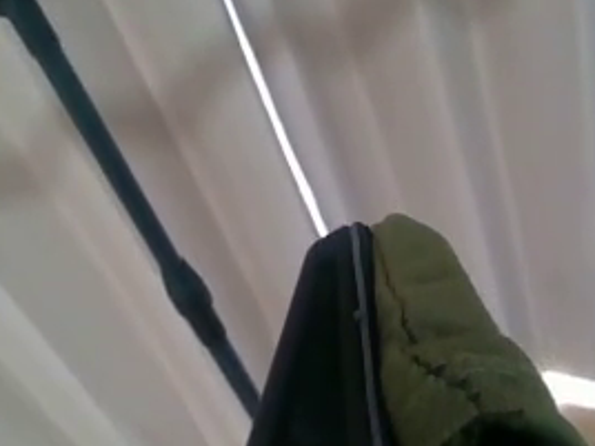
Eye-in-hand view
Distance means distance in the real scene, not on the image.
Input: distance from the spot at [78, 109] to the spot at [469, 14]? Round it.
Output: 50 cm
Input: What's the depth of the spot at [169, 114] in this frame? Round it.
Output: 85 cm
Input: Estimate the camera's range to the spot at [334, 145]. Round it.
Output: 90 cm
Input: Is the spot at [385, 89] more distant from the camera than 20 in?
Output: yes
